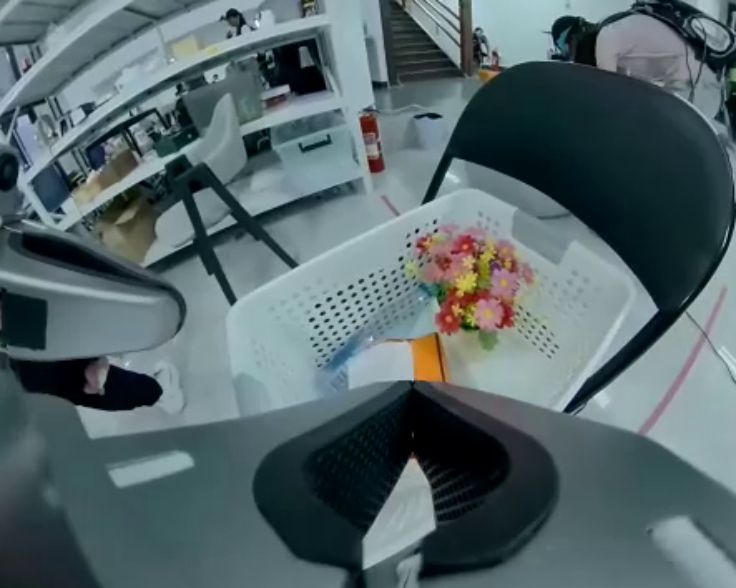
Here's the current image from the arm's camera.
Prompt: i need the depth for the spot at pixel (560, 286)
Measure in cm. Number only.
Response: 24.5

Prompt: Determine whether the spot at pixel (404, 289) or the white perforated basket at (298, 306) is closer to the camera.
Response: white perforated basket at (298, 306)

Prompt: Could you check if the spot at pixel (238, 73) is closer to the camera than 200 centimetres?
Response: yes

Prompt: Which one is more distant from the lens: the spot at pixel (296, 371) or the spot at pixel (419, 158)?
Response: spot at pixel (419, 158)

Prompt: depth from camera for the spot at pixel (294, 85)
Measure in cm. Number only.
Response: 146.0

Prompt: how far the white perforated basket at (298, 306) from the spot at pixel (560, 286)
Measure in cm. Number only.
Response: 31.7

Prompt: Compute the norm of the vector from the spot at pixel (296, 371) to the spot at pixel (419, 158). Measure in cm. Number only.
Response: 185.9

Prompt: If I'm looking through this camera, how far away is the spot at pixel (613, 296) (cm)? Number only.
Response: 18.1

